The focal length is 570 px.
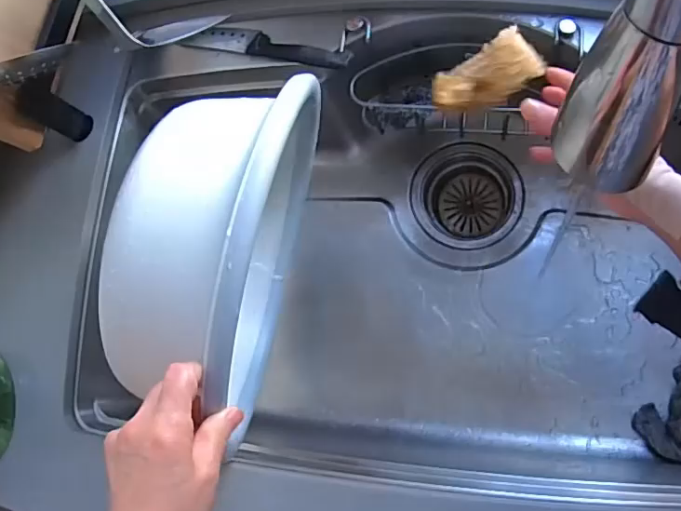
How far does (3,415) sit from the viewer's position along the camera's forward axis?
0.562 meters

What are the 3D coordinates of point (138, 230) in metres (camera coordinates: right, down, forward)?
(-0.130, -0.019, 0.353)

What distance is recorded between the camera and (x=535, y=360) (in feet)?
2.076

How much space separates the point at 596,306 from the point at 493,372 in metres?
0.148

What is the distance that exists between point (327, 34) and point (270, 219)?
0.660 ft

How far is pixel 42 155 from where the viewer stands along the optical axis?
59.7 cm

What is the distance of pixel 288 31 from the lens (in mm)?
575

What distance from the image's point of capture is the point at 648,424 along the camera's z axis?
0.566 m

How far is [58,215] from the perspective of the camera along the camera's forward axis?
1.925 feet

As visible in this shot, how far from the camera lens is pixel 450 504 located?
401 mm

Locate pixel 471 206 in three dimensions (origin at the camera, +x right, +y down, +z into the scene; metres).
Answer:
(0.176, -0.069, 0.765)

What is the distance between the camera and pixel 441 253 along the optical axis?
0.693 metres

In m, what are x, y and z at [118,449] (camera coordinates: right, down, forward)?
(-0.127, 0.104, 0.292)

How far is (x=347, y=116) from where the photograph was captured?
2.238 feet
